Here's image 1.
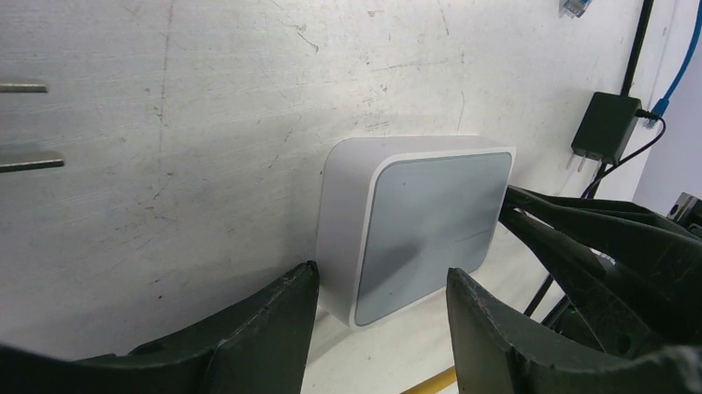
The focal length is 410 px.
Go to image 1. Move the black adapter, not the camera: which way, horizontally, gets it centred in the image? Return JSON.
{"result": "left"}
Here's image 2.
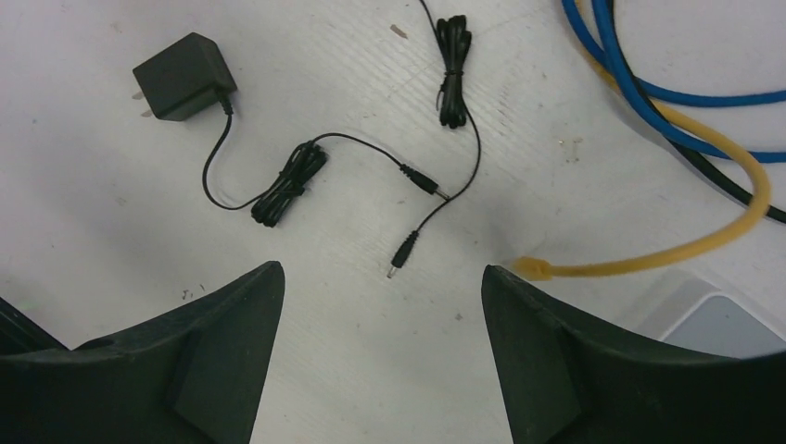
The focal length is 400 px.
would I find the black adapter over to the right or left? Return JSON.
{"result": "left"}
